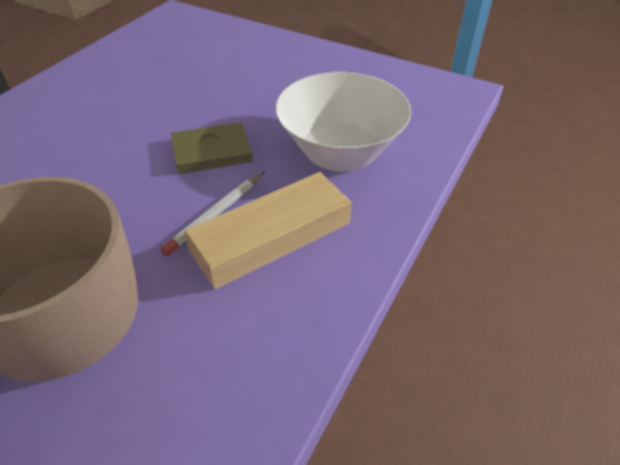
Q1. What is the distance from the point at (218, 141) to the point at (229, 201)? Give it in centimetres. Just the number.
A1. 8.5

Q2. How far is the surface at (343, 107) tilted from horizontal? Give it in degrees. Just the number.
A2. 61

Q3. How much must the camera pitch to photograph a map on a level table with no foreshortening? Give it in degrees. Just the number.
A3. 43

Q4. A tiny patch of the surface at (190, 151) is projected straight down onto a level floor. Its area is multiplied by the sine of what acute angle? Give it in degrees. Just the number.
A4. 90

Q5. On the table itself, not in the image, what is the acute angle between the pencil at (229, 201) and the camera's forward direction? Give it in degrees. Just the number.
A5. 36

